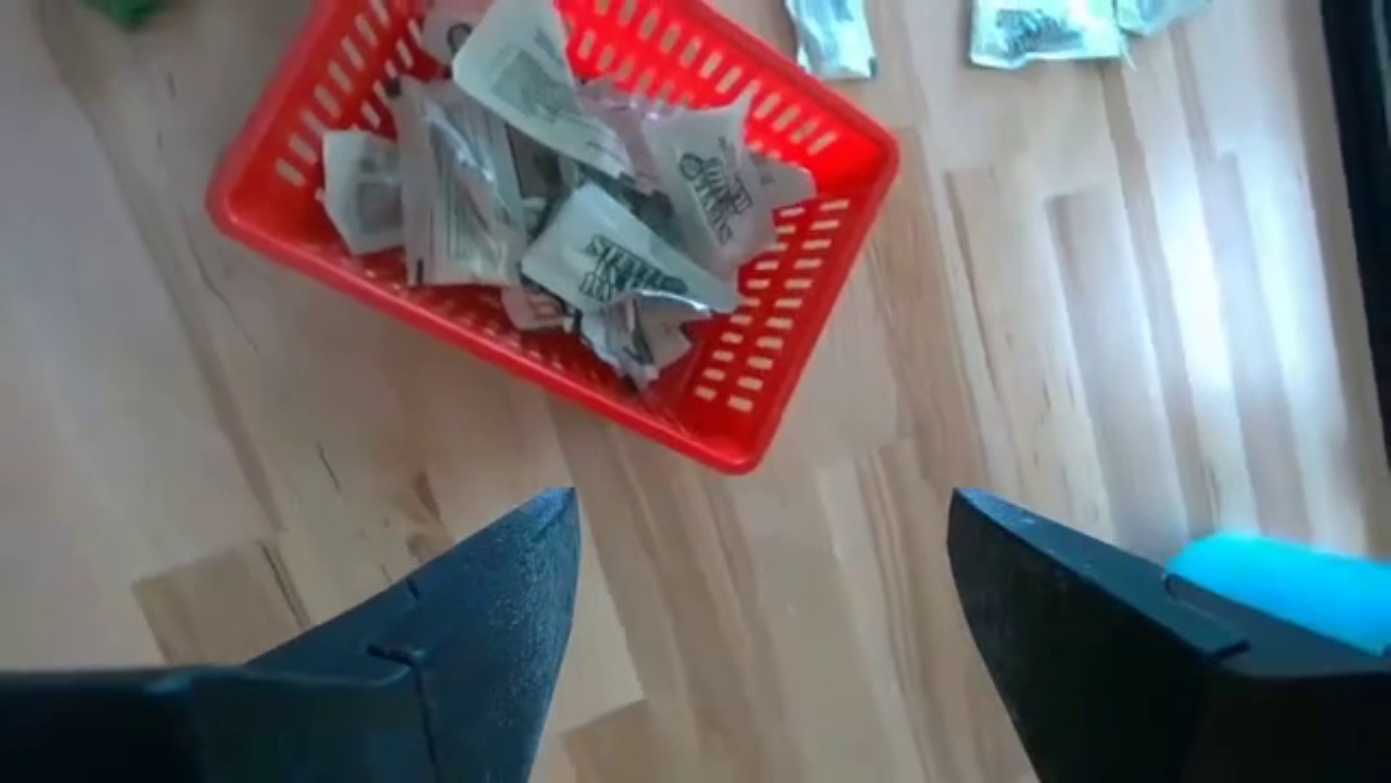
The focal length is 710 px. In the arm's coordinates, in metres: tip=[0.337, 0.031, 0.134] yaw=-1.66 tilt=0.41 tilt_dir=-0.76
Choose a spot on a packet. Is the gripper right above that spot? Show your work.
Packet: at (1066, 35)
Spot straight below the gripper: (658, 448)
Offset right in the picture ≈ 0.184 m
Offset up in the picture ≈ 0.162 m
Picture right, in the arm's axes = (cos(yaw), sin(yaw)) = (cos(-1.66), sin(-1.66)) = (-0.089, -0.996)
Picture up, in the arm's axes = (-sin(yaw), cos(yaw)) = (0.996, -0.089)
Move = offset right · picture right + offset up · picture up = 0.184 · (-0.089, -0.996) + 0.162 · (0.996, -0.089) = (0.145, -0.198) m
Target = tip + move = (0.337, 0.031) + (0.145, -0.198) = (0.482, -0.167) m
Distance to move = √(0.145² + (-0.198)²) = 0.245 m
Lined up (within 0.02 m)? 0.245 ≥ 0.02, so no
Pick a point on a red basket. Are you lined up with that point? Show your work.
Red basket: at (679, 53)
Spot straight below the gripper: (658, 448)
Offset right in the picture ≈ 0.010 m
Offset up in the picture ≈ 0.116 m
Picture right, in the arm's axes = (cos(yaw), sin(yaw)) = (cos(-1.66), sin(-1.66)) = (-0.089, -0.996)
Picture up, in the arm's axes = (-sin(yaw), cos(yaw)) = (0.996, -0.089)
Move = offset right · picture right + offset up · picture up = 0.010 · (-0.089, -0.996) + 0.116 · (0.996, -0.089) = (0.115, -0.020) m
Target = tip + move = (0.337, 0.031) + (0.115, -0.020) = (0.452, 0.011) m
Distance to move = √(0.115² + (-0.020)²) = 0.117 m
Lined up (within 0.02 m)? 0.117 ≥ 0.02, so no
